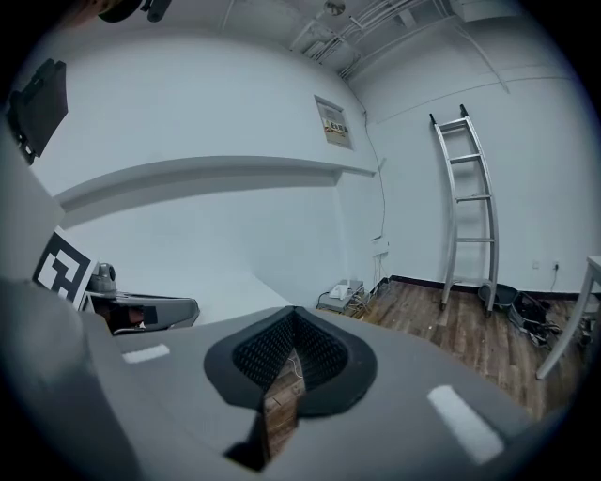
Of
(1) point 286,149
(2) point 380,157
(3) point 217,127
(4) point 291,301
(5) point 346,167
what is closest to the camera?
(3) point 217,127

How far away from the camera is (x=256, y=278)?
0.819 m

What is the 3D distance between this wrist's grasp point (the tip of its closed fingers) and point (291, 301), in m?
1.056

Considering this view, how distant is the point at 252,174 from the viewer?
33.71 inches

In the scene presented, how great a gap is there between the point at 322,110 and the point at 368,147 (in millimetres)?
740

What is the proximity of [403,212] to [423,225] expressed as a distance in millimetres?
277

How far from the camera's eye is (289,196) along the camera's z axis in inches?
40.35

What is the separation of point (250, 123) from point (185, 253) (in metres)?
0.839

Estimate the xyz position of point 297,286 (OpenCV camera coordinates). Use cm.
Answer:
(-1.0, 38.0, 108.5)

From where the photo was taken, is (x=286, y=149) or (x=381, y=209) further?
(x=381, y=209)

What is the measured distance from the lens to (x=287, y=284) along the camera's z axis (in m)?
1.036

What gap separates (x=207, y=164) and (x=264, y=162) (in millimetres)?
345

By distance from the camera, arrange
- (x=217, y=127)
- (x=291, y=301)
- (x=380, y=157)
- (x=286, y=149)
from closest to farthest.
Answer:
1. (x=217, y=127)
2. (x=286, y=149)
3. (x=291, y=301)
4. (x=380, y=157)

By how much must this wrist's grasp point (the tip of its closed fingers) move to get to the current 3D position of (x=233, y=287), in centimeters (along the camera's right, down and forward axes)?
(-35.6, 22.1, 62.2)

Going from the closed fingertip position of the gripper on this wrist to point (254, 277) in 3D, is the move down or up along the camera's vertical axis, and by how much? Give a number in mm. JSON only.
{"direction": "down", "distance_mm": 194}

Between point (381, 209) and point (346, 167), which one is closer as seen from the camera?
point (346, 167)

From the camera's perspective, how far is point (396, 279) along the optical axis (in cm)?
168.2

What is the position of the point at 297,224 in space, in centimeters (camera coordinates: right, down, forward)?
(-0.9, -9.8, 106.8)

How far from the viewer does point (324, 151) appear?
1.033 m

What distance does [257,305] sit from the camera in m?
0.526

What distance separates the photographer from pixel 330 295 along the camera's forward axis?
3.728 feet

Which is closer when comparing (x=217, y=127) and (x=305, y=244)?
(x=217, y=127)

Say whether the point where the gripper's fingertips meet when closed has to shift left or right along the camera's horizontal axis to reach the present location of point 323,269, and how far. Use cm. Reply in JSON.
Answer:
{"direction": "right", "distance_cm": 23.2}

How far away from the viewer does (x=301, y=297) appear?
1.114m

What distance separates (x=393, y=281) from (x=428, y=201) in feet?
3.711

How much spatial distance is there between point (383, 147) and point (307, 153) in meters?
1.217

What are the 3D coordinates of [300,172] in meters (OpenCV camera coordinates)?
(0.020, -0.525, 1.077)
